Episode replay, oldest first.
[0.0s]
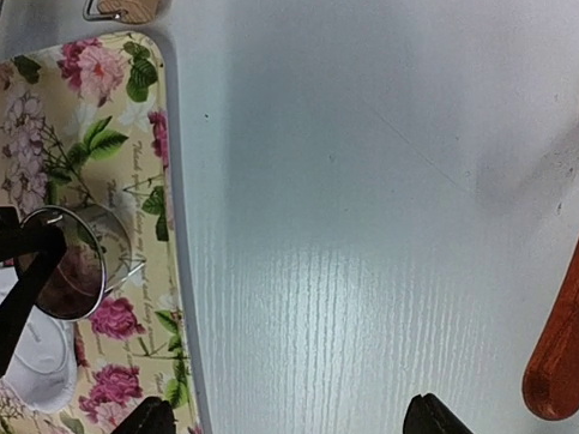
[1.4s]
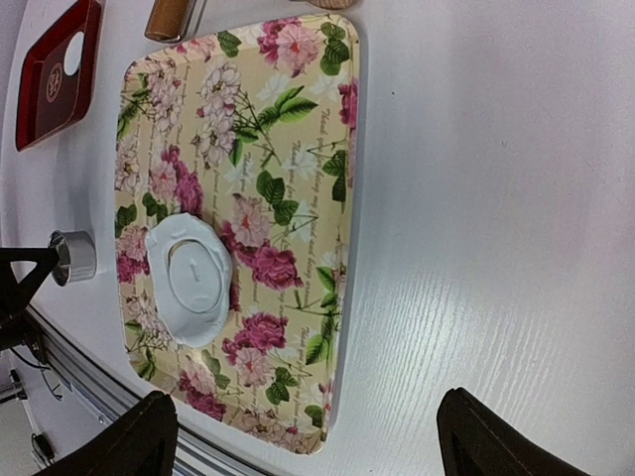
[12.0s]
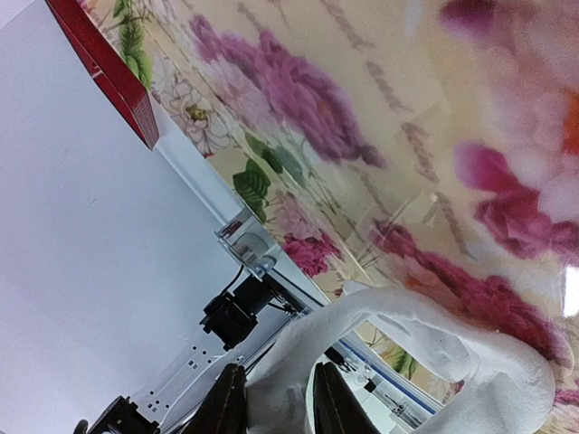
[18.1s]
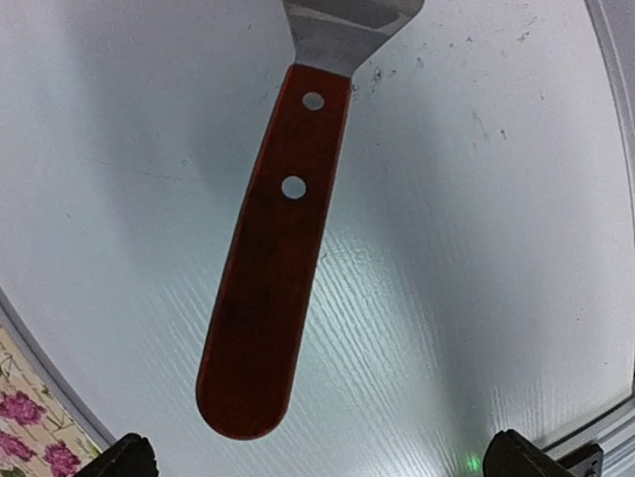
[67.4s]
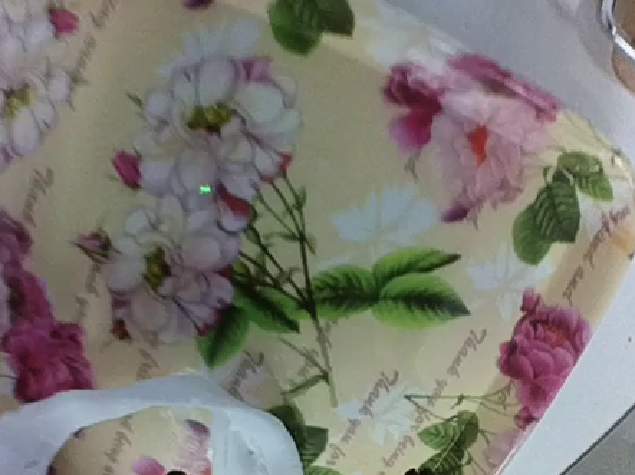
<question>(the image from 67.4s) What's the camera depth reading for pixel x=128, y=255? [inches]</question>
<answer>It's roughly 4.5 inches from the lens.</answer>
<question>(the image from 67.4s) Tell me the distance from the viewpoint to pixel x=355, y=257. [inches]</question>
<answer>Close to 4.7 inches.</answer>
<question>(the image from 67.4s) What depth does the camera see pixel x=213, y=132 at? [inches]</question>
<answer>Pixel x=213, y=132 sits about 4.3 inches away.</answer>
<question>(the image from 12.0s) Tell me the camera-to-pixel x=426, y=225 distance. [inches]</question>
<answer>I'd estimate 2.5 inches.</answer>
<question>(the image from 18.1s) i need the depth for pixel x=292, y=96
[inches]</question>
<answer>About 4.8 inches from the camera.</answer>
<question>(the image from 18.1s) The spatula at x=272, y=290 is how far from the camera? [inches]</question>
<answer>That's 4.1 inches.</answer>
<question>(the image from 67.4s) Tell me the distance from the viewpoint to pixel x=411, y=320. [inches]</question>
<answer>Approximately 4.9 inches.</answer>
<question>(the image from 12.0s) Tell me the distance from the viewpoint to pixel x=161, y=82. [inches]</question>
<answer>4.9 inches or so.</answer>
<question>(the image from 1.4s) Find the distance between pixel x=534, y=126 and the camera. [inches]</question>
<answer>It's about 5.7 inches away.</answer>
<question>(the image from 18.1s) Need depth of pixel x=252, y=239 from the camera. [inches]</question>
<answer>It's roughly 4.2 inches from the lens.</answer>
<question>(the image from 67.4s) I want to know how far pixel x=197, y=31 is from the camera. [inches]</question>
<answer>Its depth is about 4.1 inches.</answer>
